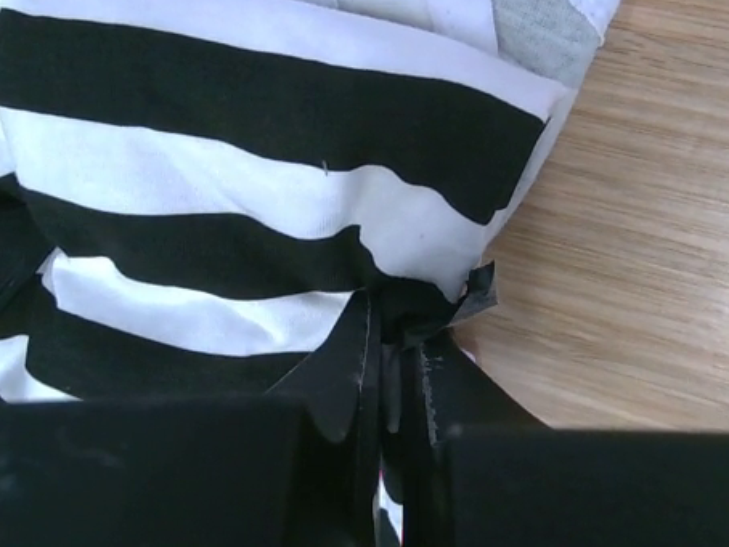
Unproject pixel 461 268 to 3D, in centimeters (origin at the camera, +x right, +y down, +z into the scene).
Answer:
(2.0, -0.1, 12.7)

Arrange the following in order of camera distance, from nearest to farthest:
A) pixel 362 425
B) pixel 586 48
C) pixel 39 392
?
pixel 362 425, pixel 586 48, pixel 39 392

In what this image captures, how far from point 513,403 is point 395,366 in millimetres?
32

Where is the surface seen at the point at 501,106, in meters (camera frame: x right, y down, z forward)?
(0.025, -0.031, 0.112)

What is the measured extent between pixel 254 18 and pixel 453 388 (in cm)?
8.0

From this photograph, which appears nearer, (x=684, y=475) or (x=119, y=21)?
(x=684, y=475)

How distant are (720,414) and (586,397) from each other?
0.096 feet

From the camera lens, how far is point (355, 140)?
0.12m

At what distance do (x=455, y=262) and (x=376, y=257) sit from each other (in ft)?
0.05

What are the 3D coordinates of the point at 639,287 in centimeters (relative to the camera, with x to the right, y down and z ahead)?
(6.0, 0.3, 13.3)

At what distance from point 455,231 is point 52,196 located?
3.59 inches

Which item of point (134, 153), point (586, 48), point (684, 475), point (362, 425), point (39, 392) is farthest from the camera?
point (39, 392)

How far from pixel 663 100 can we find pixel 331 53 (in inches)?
2.56

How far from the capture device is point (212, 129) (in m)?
0.13

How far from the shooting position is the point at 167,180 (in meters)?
0.14

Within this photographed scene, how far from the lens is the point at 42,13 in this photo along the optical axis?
0.13 metres

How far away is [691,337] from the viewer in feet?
0.44

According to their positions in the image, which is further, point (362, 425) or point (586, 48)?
point (586, 48)

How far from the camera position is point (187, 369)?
6.09 inches

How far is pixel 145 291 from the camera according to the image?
151 millimetres

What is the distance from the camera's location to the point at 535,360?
0.15m

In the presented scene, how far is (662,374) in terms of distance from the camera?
0.14m

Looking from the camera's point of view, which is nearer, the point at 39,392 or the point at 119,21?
the point at 119,21
